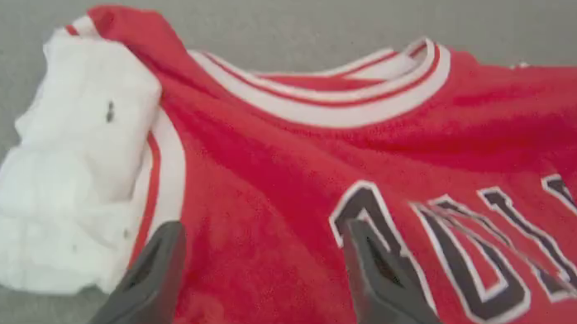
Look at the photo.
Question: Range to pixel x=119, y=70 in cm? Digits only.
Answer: 18.4

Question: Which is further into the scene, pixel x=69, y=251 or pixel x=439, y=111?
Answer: pixel x=439, y=111

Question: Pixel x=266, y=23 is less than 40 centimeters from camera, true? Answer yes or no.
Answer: yes

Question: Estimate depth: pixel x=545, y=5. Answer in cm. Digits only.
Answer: 44.7

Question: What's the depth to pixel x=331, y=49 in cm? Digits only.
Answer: 29.4

